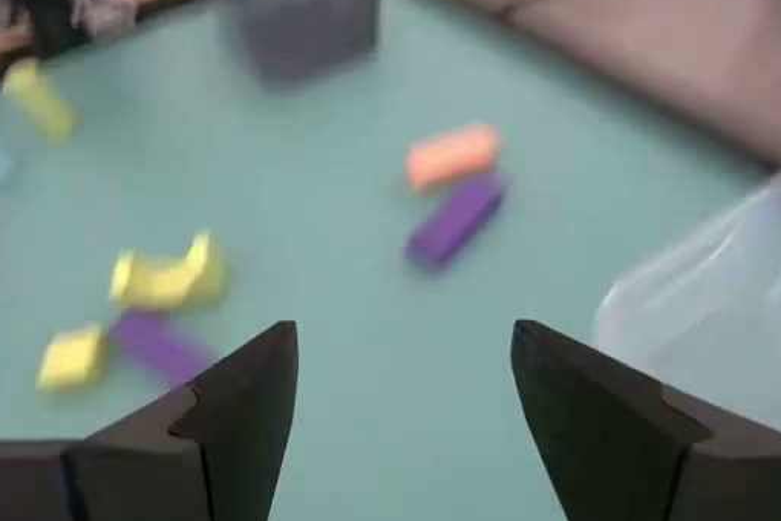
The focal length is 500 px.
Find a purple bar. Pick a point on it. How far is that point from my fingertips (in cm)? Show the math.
Where the fingertips would meet: at (403, 339), depth ~ 10.9 cm
Purple bar: at (461, 216), depth ~ 31.2 cm
Forward = object depth - fingertip depth = 31.2 - 10.9 = 20.3 cm
Right of the fingertips ~ 5.7 cm
Down from the fingertips ~ -4.3 cm
Distance = sqrt(forward**2 + right**2 + down**2) = sqrt(20.3**2 + 5.7**2 + (-4.3)**2) = 21.5 cm
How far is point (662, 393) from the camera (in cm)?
7.0
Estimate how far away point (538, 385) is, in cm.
9.2
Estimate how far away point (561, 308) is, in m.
0.277
